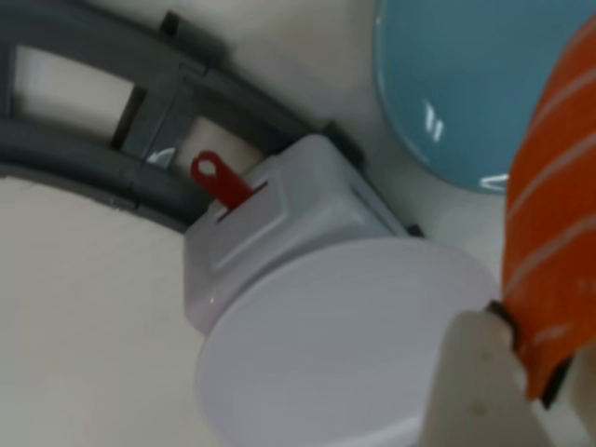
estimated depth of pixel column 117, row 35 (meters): 0.189
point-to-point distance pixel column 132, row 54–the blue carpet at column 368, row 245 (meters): blue carpet not visible
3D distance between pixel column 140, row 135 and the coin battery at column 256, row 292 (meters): not visible
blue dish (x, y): column 465, row 83
